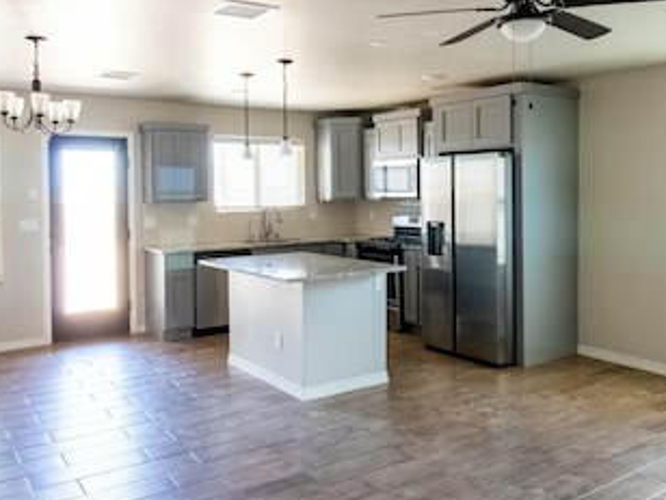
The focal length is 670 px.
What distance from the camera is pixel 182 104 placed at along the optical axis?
743cm

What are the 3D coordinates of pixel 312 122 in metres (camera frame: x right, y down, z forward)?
(-0.26, -1.63, 8.42)

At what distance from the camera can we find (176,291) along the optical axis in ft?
22.8

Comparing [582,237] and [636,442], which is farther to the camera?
[582,237]

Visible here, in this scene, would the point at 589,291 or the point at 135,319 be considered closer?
the point at 589,291

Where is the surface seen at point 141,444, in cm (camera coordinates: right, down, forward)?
(-116, 118, 417)

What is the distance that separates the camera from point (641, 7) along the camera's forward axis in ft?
12.0

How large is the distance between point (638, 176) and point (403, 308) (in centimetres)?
282

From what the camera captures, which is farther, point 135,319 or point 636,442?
point 135,319

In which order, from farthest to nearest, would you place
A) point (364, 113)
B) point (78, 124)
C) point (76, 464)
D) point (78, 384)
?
point (364, 113), point (78, 124), point (78, 384), point (76, 464)

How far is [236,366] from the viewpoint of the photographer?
589 centimetres

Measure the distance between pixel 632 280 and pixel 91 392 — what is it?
4.54 metres

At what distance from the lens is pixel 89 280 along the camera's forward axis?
7.10 metres

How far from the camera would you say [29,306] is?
6710mm

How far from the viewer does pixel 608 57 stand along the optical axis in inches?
200

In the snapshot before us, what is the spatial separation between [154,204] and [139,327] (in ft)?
4.42

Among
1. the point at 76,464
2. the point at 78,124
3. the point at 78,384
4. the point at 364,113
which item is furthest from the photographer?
the point at 364,113

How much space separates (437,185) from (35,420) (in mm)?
3848

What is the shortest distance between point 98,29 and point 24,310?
143 inches

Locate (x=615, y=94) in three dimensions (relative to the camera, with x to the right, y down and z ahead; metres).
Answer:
(2.45, -1.36, 5.75)

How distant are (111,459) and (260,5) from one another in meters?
2.70

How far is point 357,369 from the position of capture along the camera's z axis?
17.5 feet

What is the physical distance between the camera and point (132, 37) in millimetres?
4323
